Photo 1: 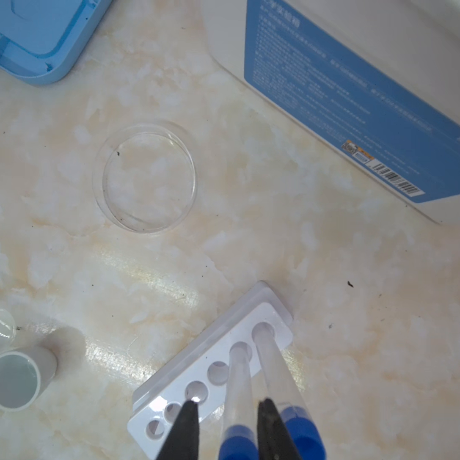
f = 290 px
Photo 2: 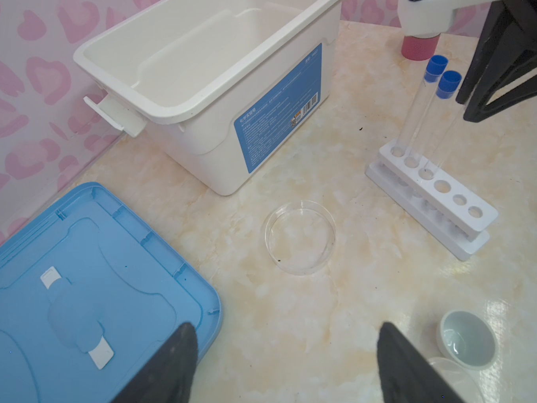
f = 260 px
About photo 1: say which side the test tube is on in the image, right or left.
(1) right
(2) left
1
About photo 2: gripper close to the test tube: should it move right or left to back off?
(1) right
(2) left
2
